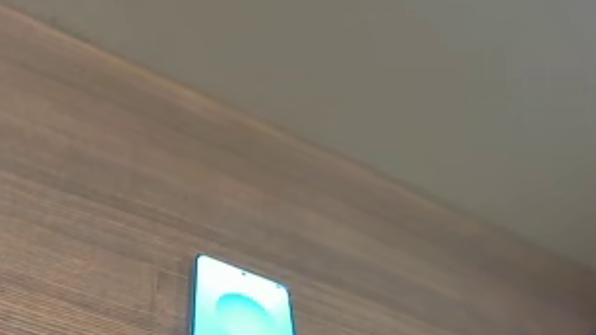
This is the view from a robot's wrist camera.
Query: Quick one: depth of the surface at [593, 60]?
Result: Its depth is about 0.679 metres.
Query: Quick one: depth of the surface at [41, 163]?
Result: Its depth is about 0.393 metres.
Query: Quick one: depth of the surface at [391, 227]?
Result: Its depth is about 0.613 metres.
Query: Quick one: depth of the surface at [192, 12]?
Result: Its depth is about 0.583 metres.
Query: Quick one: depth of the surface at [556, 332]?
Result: Its depth is about 0.628 metres.
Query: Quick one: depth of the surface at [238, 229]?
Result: Its depth is about 0.462 metres.
